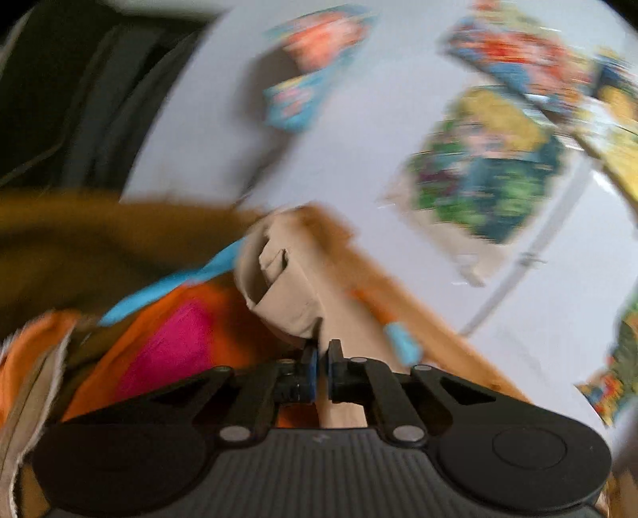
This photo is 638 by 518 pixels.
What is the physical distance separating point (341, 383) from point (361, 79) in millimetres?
640

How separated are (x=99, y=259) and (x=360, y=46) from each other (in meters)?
0.677

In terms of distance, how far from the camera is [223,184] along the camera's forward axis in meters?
0.673

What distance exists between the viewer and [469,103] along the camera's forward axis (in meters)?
0.470

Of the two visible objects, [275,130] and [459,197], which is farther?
[275,130]

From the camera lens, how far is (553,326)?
18.68 inches

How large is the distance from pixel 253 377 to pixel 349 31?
2.151 ft

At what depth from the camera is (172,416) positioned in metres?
0.062

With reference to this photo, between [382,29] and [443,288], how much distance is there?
603mm

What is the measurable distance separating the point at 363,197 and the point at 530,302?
405mm

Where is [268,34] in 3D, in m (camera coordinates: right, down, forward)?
(-0.141, -0.649, 0.583)

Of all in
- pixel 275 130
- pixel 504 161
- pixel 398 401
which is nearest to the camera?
pixel 398 401

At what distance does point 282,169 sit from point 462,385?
0.614m

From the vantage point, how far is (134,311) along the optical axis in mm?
175

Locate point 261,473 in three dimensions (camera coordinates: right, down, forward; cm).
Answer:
(-1.2, 3.8, 4.7)

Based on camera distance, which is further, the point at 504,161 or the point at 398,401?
the point at 504,161

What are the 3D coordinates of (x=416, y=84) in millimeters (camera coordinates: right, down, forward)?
(197, -401, 499)

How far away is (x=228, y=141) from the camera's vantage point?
0.656 m

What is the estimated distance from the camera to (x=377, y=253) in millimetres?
576

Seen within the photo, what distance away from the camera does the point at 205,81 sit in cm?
66.1

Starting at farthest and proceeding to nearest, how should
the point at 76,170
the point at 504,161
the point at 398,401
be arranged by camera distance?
1. the point at 76,170
2. the point at 504,161
3. the point at 398,401

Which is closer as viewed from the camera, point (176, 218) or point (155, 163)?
point (176, 218)

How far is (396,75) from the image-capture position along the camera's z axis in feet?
1.667
